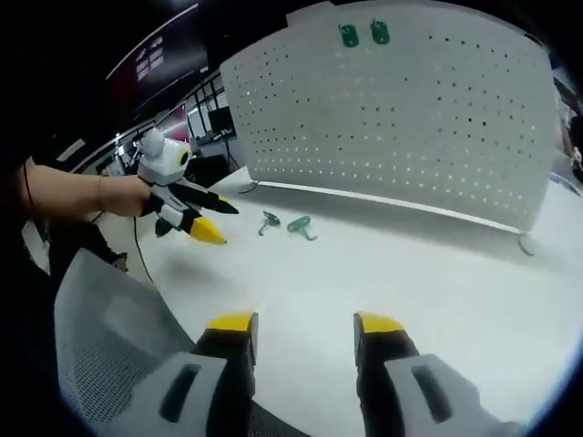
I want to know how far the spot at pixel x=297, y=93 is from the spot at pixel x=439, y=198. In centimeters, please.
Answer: Approximately 32.5 cm.
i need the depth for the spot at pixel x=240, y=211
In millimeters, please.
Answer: Approximately 426 mm.
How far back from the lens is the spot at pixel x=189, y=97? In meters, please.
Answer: Approximately 4.202 m.
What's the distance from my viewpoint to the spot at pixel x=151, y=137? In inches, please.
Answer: Approximately 7.2 in.
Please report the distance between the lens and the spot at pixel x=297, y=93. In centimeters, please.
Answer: Approximately 30.6 cm.
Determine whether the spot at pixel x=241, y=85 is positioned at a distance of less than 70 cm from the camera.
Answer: Yes.
